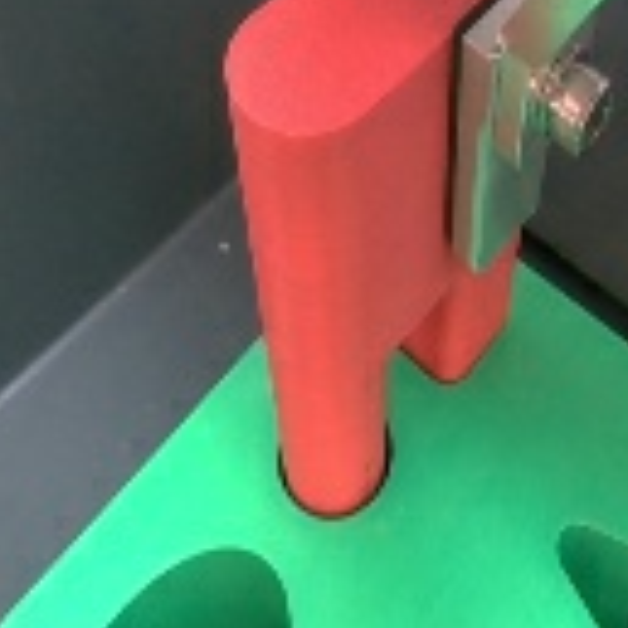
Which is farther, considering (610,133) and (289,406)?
(610,133)

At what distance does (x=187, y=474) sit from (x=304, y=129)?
3.44 inches

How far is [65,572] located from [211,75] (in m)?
0.159

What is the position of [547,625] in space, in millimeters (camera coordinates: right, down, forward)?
(46, 46, 144)

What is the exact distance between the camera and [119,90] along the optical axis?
0.856ft

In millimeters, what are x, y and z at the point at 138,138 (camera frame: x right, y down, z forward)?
(-60, -45, 270)

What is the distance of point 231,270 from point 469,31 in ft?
0.589

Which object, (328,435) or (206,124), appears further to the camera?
(206,124)

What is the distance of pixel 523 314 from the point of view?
0.182 metres

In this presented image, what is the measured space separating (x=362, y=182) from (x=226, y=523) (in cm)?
8.0

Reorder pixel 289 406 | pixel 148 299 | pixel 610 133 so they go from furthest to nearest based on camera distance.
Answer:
pixel 148 299, pixel 610 133, pixel 289 406

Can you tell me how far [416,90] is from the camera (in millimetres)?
107

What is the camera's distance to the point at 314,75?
0.106 m

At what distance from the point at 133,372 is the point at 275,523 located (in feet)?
0.361

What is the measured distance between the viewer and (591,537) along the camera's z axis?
156mm

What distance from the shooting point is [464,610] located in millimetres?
148

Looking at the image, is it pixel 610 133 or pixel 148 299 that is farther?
pixel 148 299

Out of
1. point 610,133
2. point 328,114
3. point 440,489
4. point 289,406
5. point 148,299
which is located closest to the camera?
point 328,114

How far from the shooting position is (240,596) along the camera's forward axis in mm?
177

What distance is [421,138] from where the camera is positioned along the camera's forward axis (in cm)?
11.3

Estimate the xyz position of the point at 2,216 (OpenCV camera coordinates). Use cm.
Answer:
(-9.7, -2.3, 24.8)

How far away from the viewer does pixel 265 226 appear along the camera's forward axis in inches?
4.58

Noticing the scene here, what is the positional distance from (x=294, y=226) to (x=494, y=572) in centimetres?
7.5
